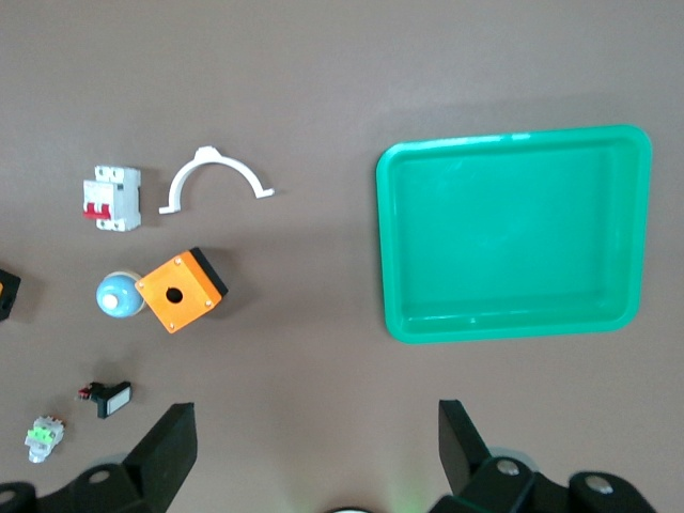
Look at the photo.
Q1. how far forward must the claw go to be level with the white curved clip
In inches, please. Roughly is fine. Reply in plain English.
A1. Measured along the approach axis, the fingertips are short of the white curved clip by 15 inches.

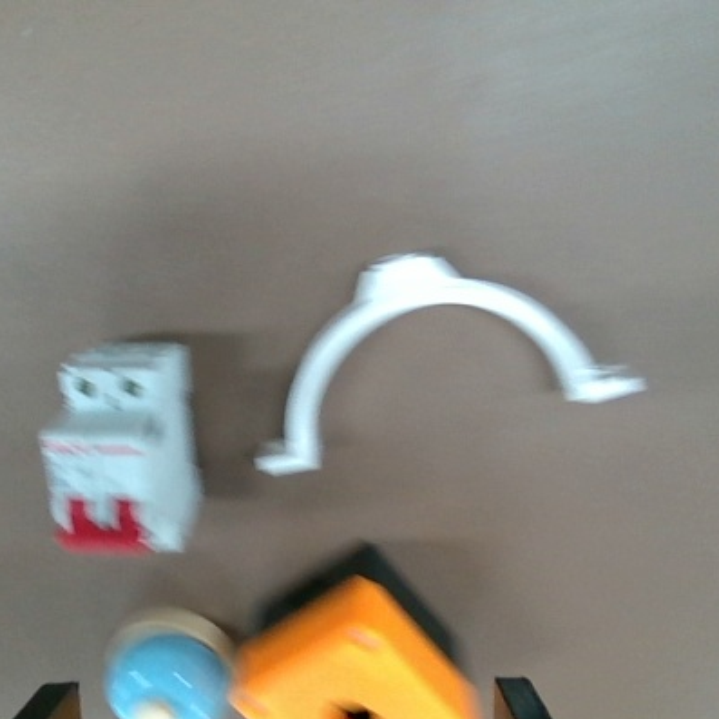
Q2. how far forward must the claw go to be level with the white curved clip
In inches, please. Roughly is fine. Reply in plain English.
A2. Measured along the approach axis, the fingertips are short of the white curved clip by 4 inches.

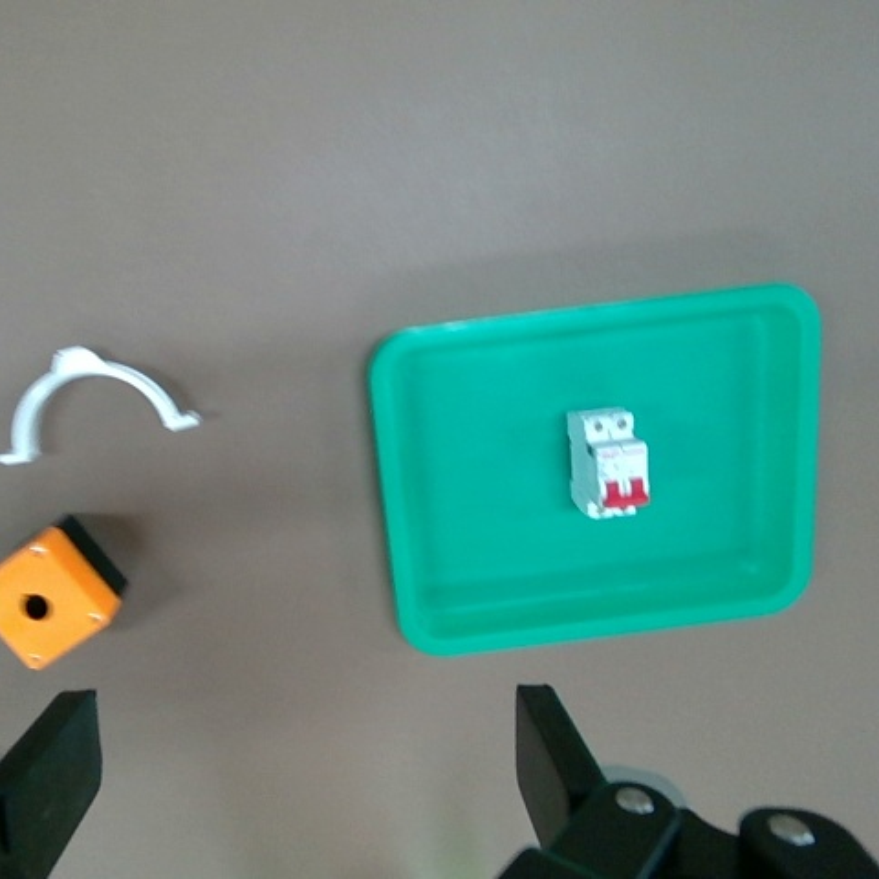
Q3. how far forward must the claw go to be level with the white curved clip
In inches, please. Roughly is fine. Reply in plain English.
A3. Measured along the approach axis, the fingertips are short of the white curved clip by 15 inches.

